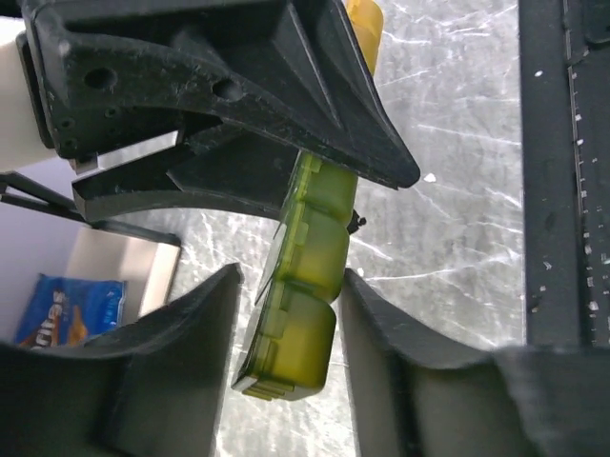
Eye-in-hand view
- Depth to pixel (x=398, y=87), please.
- 381 millimetres
- Find the depth of pixel (x=245, y=32).
- 123 millimetres
- how far is it pixel (x=398, y=87) to pixel (x=410, y=166)
- 277 millimetres
- How much more distant than pixel (x=139, y=17) is pixel (x=410, y=166)?
- 45 millimetres
- Compute the norm of the vector from pixel (x=182, y=358) to pixel (x=300, y=431).
- 299 millimetres
- Pixel (x=571, y=168): less than 220 millimetres from camera? Reply YES or NO.
- NO
- How far back from the lens is pixel (x=182, y=358)?
- 83 millimetres
